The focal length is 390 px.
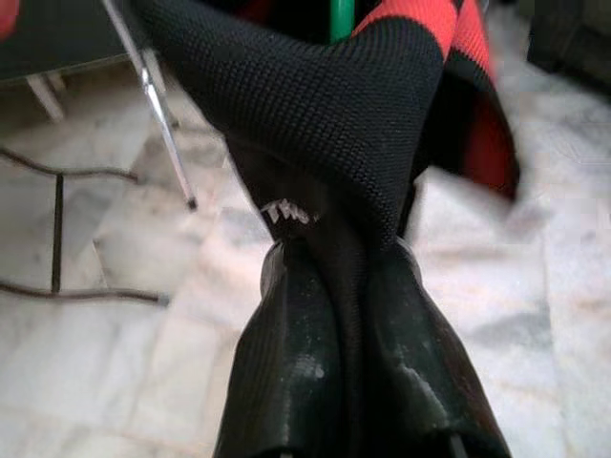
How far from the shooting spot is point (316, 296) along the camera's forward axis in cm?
6.3

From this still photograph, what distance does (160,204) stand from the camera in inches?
43.91

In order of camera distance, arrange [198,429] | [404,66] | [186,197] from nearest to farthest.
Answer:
[404,66] → [198,429] → [186,197]

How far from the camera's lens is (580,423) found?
725mm

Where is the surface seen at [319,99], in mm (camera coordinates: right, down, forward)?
(1, -19, 57)

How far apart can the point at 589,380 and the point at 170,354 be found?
0.868 metres

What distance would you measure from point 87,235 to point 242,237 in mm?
432

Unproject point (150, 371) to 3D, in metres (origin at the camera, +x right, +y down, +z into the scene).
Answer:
(-0.340, 0.307, 0.812)

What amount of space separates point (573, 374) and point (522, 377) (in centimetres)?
10.4

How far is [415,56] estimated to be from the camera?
0.062m

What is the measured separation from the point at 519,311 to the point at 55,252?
104.3 cm

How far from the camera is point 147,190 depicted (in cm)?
115.8

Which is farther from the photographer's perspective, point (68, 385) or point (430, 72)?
point (68, 385)

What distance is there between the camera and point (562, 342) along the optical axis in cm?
81.6

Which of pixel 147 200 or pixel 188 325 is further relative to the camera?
pixel 147 200

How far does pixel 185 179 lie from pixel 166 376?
51.6 centimetres

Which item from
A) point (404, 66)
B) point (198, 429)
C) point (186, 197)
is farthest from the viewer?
point (186, 197)

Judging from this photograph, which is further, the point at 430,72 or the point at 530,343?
the point at 530,343

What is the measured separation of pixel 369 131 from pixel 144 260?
102.7 cm

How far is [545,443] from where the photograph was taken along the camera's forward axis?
705 millimetres

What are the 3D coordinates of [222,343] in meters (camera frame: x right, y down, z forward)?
(-0.192, 0.255, 0.842)

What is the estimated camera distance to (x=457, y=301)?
0.879 metres

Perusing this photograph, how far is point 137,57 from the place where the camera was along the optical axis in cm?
93.6
